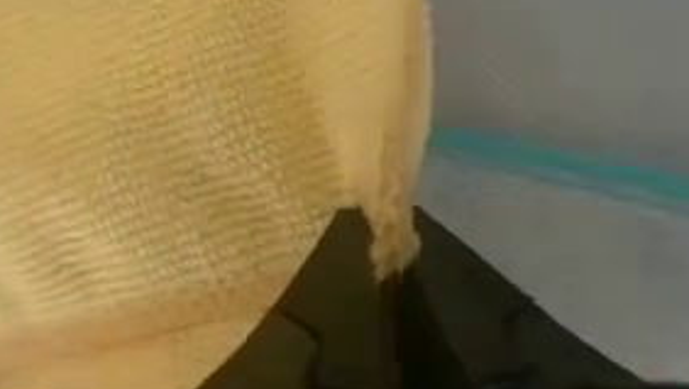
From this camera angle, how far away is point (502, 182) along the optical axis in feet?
0.507

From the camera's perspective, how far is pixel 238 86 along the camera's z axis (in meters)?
0.126

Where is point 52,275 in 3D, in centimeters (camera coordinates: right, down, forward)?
(-5.0, 1.4, 13.3)

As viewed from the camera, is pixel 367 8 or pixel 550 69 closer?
pixel 367 8

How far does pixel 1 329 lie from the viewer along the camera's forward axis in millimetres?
137

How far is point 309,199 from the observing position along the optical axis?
12.8 centimetres

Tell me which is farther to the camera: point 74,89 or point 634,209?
point 634,209

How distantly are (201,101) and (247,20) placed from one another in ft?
0.050

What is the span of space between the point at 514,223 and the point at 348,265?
76 mm

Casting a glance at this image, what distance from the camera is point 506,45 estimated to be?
0.503 ft

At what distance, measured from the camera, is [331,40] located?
0.120 meters

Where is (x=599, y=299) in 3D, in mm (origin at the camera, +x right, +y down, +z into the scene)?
(48, 19, 156)

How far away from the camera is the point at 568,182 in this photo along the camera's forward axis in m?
0.153

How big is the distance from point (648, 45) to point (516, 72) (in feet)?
0.081

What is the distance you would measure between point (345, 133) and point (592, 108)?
0.056 m

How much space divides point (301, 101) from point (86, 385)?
6.4cm

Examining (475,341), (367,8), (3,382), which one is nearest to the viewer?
(475,341)

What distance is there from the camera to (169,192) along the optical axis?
0.130m

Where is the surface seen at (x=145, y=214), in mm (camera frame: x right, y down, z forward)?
(-33, 3, 131)

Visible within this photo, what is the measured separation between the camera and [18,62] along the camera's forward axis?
127mm

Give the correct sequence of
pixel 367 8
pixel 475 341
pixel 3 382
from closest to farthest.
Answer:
pixel 475 341 → pixel 367 8 → pixel 3 382
